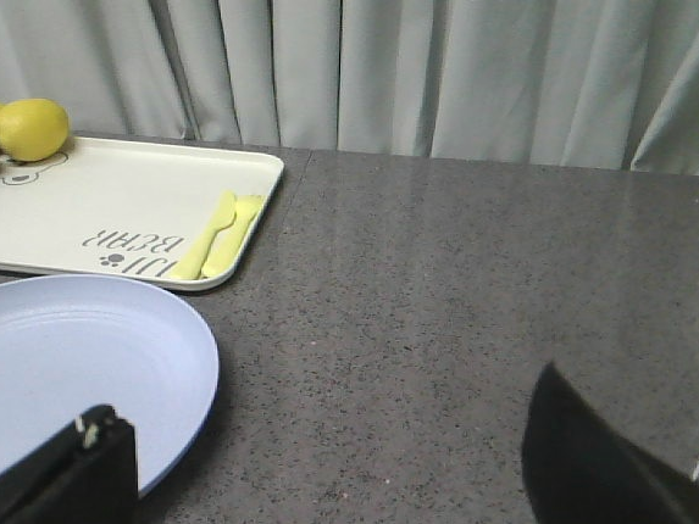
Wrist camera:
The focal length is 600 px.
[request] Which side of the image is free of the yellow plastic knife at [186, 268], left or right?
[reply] Right.
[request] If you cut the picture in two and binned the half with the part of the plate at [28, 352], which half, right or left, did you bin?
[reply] Left.
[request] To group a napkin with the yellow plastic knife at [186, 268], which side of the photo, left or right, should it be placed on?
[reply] Left.
